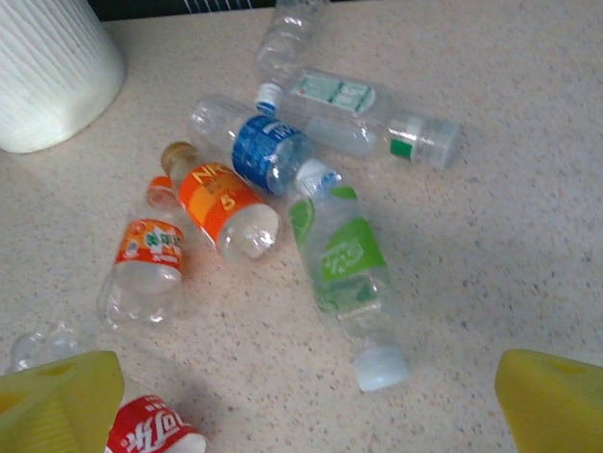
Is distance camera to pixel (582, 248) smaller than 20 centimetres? no
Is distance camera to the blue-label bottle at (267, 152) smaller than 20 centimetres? no
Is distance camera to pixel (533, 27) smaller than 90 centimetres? yes
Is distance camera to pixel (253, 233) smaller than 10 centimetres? no
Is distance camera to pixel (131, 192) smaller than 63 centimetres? yes
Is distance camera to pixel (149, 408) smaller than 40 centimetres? yes
